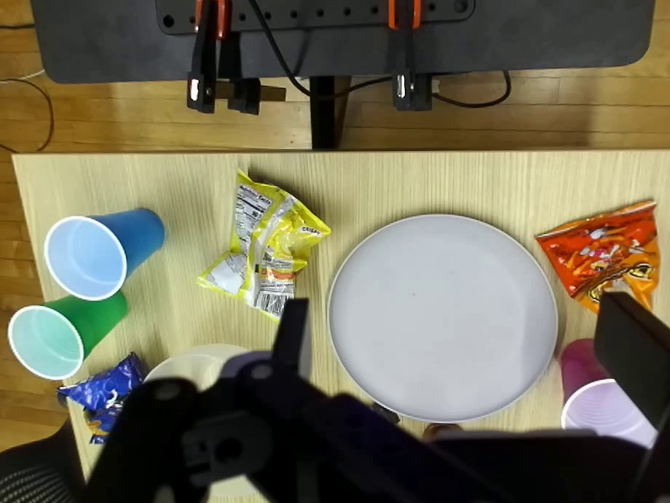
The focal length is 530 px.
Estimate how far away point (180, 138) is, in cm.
139.0
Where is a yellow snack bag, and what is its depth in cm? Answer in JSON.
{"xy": [277, 234], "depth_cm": 58.9}
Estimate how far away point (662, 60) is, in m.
1.136
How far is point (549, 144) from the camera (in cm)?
123.0
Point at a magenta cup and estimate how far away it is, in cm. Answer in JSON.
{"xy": [600, 410], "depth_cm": 58.2}
